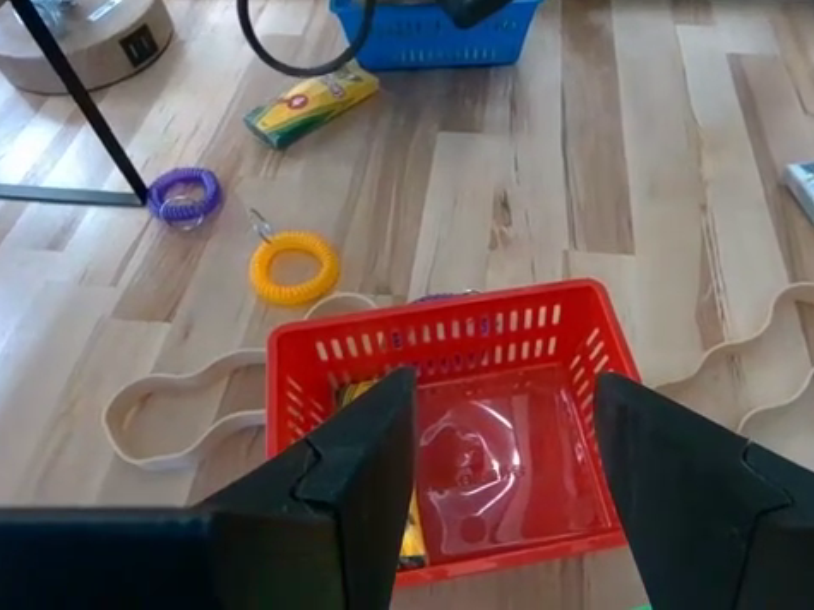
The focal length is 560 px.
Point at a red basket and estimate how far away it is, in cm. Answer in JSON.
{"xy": [451, 364], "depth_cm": 28.1}
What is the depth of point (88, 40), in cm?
41.7
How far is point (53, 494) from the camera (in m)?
0.263
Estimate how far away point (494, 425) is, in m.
0.275
